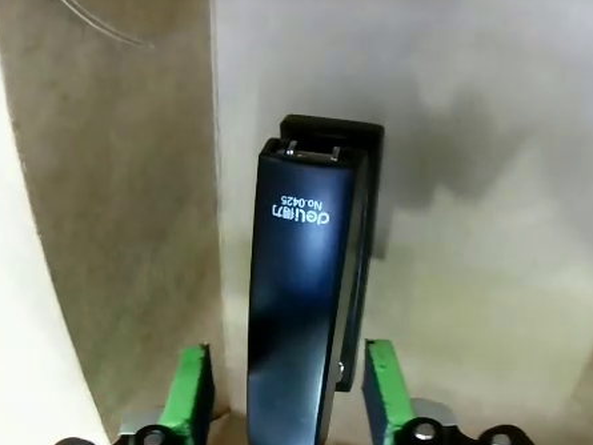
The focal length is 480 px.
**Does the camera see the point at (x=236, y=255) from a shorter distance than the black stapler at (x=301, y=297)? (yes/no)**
no

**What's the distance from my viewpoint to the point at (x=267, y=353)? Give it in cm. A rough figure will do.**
15 cm

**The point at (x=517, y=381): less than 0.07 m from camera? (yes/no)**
no

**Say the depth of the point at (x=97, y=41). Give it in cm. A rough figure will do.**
10 cm

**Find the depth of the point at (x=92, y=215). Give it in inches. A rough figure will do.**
5 in

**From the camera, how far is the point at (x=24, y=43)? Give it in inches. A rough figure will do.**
3 in

